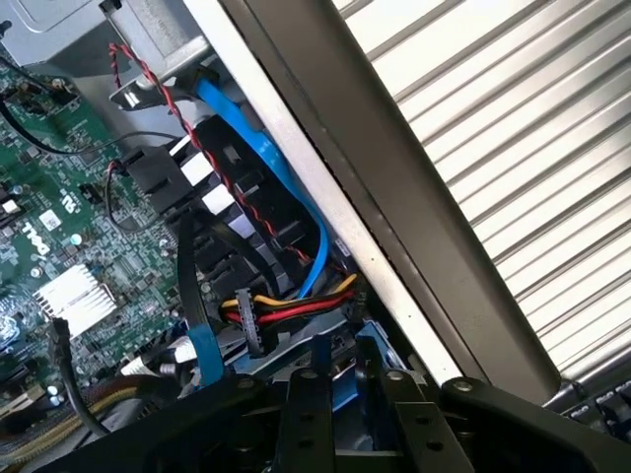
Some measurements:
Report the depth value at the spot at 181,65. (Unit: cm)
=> 14.9 centimeters.
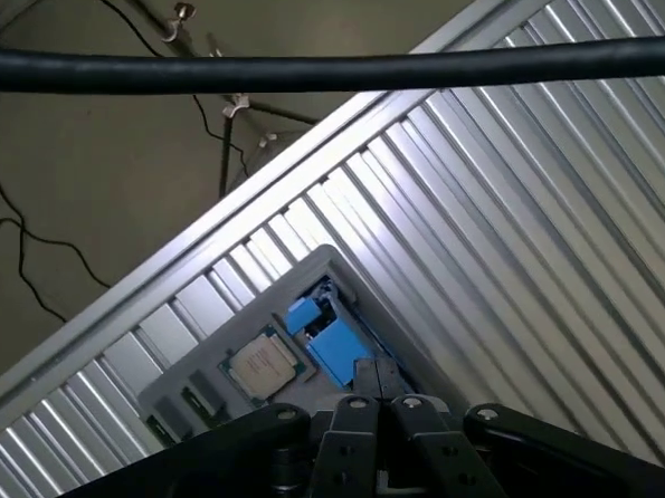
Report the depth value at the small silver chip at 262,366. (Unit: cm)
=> 34.2 centimeters.
